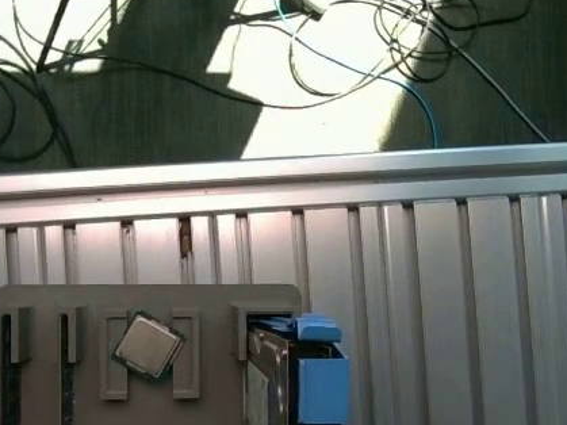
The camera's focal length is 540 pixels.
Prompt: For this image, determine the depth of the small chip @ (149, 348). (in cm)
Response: 35.0 centimeters

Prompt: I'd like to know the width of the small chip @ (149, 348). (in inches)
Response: 1.4 inches

